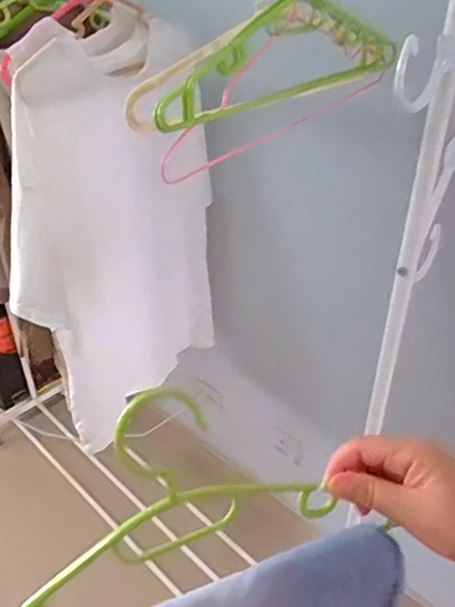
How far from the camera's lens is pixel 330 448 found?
134.7 centimetres

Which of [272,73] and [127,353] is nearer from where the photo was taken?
[272,73]

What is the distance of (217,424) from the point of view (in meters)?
1.489

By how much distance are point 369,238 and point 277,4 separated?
1.696 ft

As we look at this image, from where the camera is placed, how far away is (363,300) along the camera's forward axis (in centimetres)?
109.0

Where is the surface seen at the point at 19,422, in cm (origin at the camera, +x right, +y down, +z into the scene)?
(-70.1, 40.2, 174.2)

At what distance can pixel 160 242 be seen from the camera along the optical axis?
3.410 feet

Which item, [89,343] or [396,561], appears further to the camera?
[89,343]

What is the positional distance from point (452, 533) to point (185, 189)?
0.816m

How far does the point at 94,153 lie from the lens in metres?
0.772

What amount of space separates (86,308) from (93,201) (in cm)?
18.9

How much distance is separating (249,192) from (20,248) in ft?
1.614

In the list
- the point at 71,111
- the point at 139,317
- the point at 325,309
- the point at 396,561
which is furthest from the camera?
the point at 325,309

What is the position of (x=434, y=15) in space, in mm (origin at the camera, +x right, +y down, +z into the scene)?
(217, -304, 578)

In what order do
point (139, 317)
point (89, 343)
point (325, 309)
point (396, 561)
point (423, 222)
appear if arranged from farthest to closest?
point (325, 309), point (139, 317), point (89, 343), point (423, 222), point (396, 561)

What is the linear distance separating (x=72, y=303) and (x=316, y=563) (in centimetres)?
57.2

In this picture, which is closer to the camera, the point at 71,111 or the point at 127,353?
the point at 71,111

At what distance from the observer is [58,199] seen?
74.2 cm

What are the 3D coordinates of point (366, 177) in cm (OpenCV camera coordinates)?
(22.0, -20.0, 86.4)

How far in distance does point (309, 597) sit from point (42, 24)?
0.724 metres

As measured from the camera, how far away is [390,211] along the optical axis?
2.932 feet

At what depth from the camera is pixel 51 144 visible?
27.91 inches

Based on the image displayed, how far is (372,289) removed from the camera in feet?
3.463
